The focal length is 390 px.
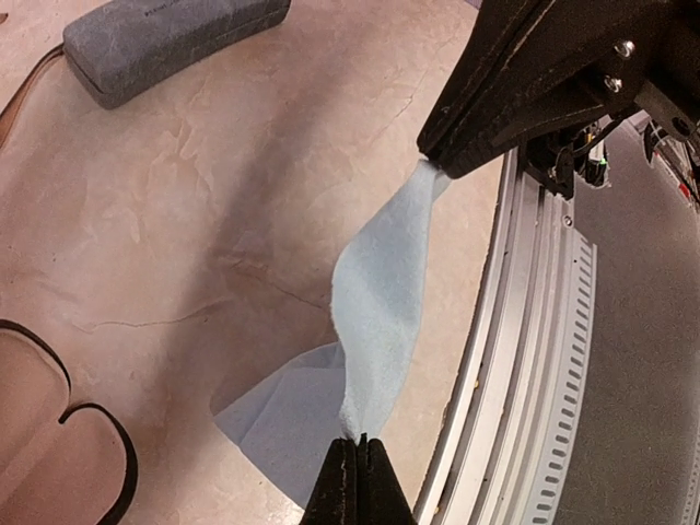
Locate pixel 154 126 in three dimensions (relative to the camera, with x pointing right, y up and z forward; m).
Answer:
(-0.117, 0.081, 0.200)

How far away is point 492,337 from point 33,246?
28.9 cm

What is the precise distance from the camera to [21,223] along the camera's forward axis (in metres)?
0.154

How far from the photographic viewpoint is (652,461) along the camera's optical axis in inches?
11.47

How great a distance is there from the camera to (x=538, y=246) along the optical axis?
298mm

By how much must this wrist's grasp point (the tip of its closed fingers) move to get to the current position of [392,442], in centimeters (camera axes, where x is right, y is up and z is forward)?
(2.2, -5.0, 10.8)

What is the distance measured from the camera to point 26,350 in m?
0.141

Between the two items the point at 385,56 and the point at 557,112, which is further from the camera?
the point at 385,56

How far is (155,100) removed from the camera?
20.4 cm

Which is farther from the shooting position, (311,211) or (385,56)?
(385,56)

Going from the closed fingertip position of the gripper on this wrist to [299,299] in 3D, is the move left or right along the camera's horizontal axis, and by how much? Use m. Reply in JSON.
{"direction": "left", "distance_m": 0.029}

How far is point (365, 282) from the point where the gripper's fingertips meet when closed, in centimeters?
4.8

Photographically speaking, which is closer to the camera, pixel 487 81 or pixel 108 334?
pixel 487 81

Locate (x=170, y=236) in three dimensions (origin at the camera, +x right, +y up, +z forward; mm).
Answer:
(-95, 14, 188)

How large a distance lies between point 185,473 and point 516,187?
0.319m

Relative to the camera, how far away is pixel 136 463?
120 millimetres

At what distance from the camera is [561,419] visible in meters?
0.252

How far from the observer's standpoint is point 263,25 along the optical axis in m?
0.244

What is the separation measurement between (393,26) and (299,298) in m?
0.270

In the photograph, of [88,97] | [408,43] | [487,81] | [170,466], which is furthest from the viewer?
[408,43]

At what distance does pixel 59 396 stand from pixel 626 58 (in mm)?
252

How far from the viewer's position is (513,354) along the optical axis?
0.829 feet

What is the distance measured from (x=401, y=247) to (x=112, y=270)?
0.490 feet

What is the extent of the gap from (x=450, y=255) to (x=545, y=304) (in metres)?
0.096

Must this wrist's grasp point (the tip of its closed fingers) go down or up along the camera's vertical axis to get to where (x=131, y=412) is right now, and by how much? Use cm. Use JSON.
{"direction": "down", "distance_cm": 2.1}

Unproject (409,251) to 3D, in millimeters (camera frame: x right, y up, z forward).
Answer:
(16, 3, 107)

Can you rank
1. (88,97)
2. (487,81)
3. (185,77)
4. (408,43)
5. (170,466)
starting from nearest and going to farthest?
(487,81)
(170,466)
(88,97)
(185,77)
(408,43)
